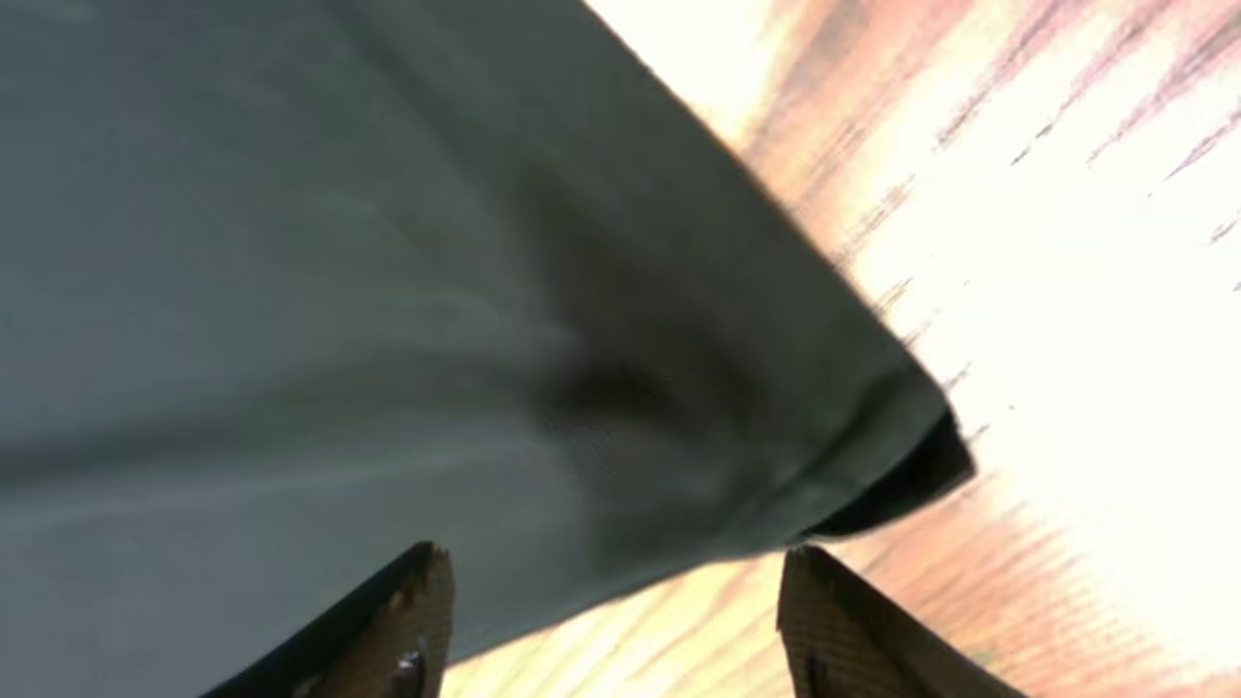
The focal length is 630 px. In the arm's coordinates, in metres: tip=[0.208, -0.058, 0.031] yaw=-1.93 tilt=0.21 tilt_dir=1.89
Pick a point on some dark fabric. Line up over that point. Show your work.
Dark fabric: at (419, 303)
Going straight down, the gripper lands at: (647, 415)
Error right in the picture: about -0.046 m
Error up in the picture: about 0.021 m
Picture right, in the arm's axes = (cos(yaw), sin(yaw)) = (cos(-1.93), sin(-1.93)) = (-0.352, -0.936)
Picture up, in the arm's axes = (-sin(yaw), cos(yaw)) = (0.936, -0.352)
Move = error right * picture right + error up * picture up = -0.046 * (-0.352, -0.936) + 0.021 * (0.936, -0.352) = (0.036, 0.036) m
Goal = tip + move = (0.208, -0.058) + (0.036, 0.036) = (0.244, -0.022) m
Distance to move = sqrt(0.036^2 + 0.036^2) = 0.051 m
Lined up to begin with (within 0.02 m)? 0.051 >= 0.02, so no
